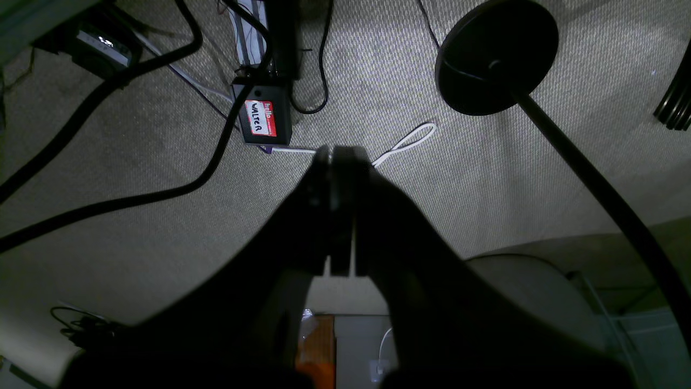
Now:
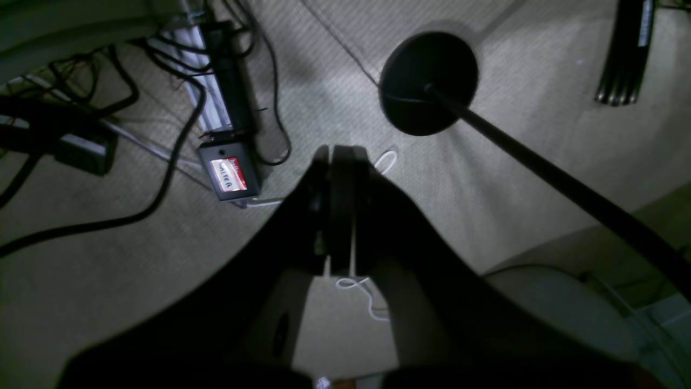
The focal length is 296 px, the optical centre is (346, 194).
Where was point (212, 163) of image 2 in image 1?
[246, 103]
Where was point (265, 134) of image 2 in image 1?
[304, 78]
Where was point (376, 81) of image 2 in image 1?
[438, 43]
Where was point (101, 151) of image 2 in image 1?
[124, 62]
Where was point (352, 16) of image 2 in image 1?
out of view
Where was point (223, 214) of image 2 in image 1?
[243, 151]
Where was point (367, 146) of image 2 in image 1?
[406, 114]
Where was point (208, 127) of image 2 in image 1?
[246, 61]
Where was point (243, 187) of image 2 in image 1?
[272, 133]
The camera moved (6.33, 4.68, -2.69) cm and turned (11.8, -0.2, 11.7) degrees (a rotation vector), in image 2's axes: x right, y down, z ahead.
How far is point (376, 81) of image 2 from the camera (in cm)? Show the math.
Same point in image 1: (438, 43)
Lens distortion: small
Corrected for the turn = (438, 43) rotated by (-11.8, 0.2, -11.7) degrees = (408, 99)
Parallax in x = 408 - 376 = 32 px
Pixels from centre = 408 - 346 = 62 px
Depth = (focal length * move right - pixels from centre * move ahead) / parallax = (296 * 6.33 - 62 * (-2.69)) / 32 = (1873.68 - (-166.78)) / 32 = 2040.46 / 32 = 63.8 cm
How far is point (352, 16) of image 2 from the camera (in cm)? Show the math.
Same point in image 1: out of view, so can't triangulate
Depth by eye ~ 55.3 cm
